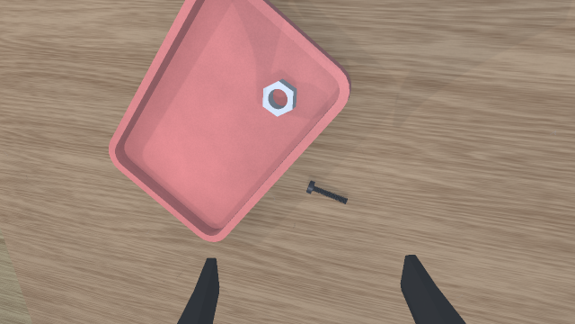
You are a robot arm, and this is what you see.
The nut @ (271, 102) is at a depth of 17.8 centimeters.
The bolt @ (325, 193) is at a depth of 19.2 centimeters.
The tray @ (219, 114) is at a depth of 19.4 centimeters.
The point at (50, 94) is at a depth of 22.3 centimeters.
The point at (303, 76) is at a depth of 17.3 centimeters.
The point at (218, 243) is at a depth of 23.3 centimeters.
